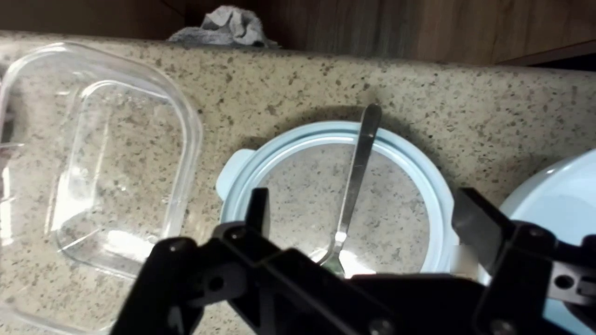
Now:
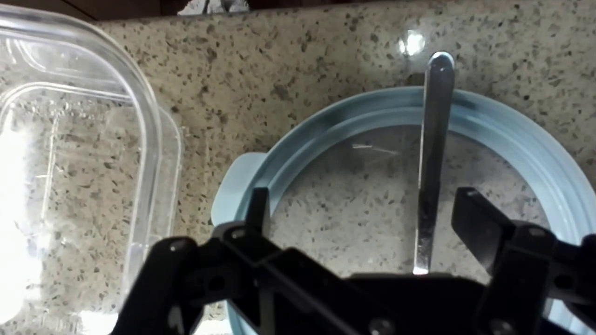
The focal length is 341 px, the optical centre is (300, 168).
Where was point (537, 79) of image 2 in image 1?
[439, 125]
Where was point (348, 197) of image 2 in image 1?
[305, 184]
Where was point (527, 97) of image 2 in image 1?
[431, 136]
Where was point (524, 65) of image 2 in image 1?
[433, 115]
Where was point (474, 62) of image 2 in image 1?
[401, 108]
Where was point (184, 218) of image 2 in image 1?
[198, 183]
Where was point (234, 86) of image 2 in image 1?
[241, 101]
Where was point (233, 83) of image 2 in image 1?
[241, 99]
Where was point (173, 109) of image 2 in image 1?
[199, 111]
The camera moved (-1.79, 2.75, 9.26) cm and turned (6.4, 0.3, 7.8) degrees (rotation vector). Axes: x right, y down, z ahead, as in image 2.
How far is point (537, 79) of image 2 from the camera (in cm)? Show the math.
Match in image 1: (439, 125)
Lens distortion: small
Without the rotation = (439, 125) rotated by (-6.4, -0.3, -7.8) degrees = (431, 145)
Shift in x = 431 - 537 = -106 px
Pixels from centre = 431 - 300 = 131 px
Depth = (focal length · move right - pixels from centre · move ahead) / shift = (341 · (-1.79) - 131 · 9.26) / (-106) = (-610.39 - 1213.06) / (-106) = -1823.45 / (-106) = 17.2 cm
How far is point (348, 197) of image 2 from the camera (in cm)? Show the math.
Match in image 1: (305, 184)
Lens distortion: small
Without the rotation = (305, 184) rotated by (-6.4, -0.3, -7.8) degrees = (308, 222)
Shift in x = 308 - 348 = -40 px
Pixels from centre = 308 - 300 = 8 px
Depth = (focal length · move right - pixels from centre · move ahead) / shift = (341 · (-1.79) - 8 · 9.26) / (-40) = (-610.39 - 74.08) / (-40) = -684.47 / (-40) = 17.1 cm
